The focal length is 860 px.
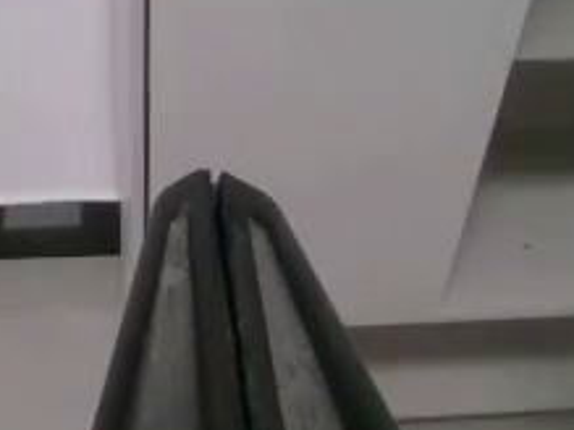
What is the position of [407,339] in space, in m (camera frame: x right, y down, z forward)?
(0.101, 0.110, 0.779)

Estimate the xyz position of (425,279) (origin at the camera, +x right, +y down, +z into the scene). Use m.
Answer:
(0.102, 0.050, 0.680)

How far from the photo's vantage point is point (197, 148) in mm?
555

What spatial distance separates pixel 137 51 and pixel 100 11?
0.249 m

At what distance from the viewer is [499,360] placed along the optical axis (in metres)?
0.811

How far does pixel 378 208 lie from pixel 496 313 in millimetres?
163

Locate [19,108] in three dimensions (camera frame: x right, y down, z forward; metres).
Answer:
(-0.254, -0.101, 0.781)

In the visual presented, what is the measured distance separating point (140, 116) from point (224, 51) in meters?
0.067

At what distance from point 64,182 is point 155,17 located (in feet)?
1.250

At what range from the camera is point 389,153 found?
0.597 meters

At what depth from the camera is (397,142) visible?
594 millimetres

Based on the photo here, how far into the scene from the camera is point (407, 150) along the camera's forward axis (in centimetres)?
59.9

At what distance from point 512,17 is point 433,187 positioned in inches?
5.05

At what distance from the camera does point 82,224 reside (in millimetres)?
859

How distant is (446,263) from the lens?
0.674 m

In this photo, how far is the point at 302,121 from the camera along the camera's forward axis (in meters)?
0.565

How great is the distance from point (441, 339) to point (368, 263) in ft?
0.563

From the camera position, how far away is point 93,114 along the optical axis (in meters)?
0.801
